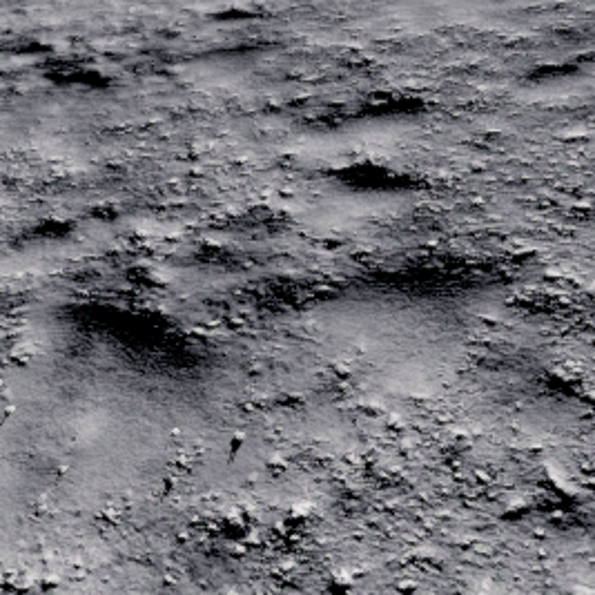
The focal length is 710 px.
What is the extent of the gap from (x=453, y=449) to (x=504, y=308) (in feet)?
3.01

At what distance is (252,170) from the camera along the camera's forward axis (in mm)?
5232

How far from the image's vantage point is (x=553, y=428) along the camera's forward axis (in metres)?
3.13

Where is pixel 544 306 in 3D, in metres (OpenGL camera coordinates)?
(1.29, -0.03, -3.68)

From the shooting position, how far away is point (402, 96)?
18.7 feet

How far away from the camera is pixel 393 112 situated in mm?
5535

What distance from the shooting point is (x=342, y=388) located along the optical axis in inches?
139

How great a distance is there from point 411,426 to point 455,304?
32.7 inches

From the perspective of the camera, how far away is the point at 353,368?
3.61 metres

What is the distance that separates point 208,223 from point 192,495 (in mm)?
2079

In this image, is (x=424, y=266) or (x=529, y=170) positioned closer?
(x=424, y=266)

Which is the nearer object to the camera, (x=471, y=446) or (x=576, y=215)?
(x=471, y=446)

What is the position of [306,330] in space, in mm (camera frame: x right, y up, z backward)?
(56, -163, -3868)

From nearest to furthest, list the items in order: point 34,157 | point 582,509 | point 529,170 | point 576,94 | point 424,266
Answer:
point 582,509 → point 424,266 → point 529,170 → point 576,94 → point 34,157

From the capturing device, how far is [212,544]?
304 centimetres

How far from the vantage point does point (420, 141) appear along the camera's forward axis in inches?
202

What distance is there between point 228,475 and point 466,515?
41.2 inches

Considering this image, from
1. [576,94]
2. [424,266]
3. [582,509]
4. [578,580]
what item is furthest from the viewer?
[576,94]

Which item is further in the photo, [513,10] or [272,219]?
[513,10]

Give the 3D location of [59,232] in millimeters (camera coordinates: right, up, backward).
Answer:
(-1659, 474, -5048)

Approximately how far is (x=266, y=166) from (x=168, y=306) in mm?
1535

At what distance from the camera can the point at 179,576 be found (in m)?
2.97

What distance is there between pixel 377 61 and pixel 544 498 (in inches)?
178
